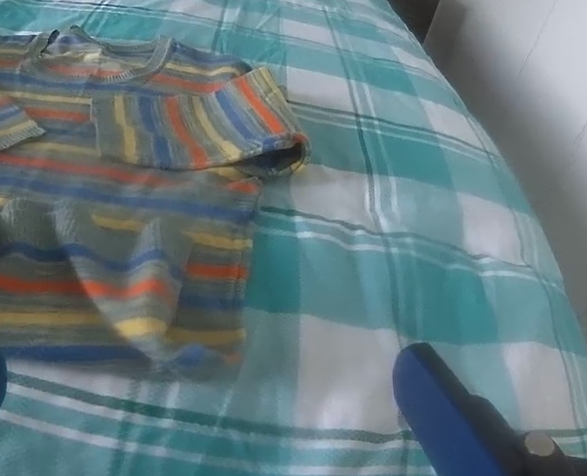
Question: How far from the camera would you say the spot at pixel (67, 395) is? (Unit: cm) Digits only.
Answer: 20.7

Question: I'd like to know how much farther the spot at pixel (269, 135) is than the spot at pixel (221, 443) from where the camera is. (Unit: cm) Digits only.
Answer: 15.7

Question: depth of the checked bed cover at (339, 224)
(Unit: cm) Digits only.
Answer: 35.7

Question: What depth does the camera see the spot at pixel (327, 189) at? (Unit: cm) Digits only.
Answer: 38.6

Question: Depth estimate for the spot at pixel (261, 345), please. (Unit: cm) Digits only.
Answer: 26.6

Question: Given the spot at pixel (207, 9) and the spot at pixel (302, 249), return the one closer to the camera.
Answer: spot at pixel (302, 249)

Question: Judging from the image, how far is the spot at pixel (327, 189) from the checked bed cover at (339, 224)? (Unit: cm) Digits only.
Answer: 4.2

Question: how far away is the spot at pixel (221, 443) from the spot at pixel (302, 249)
(Unit: cm) Digits only.
Answer: 15.1

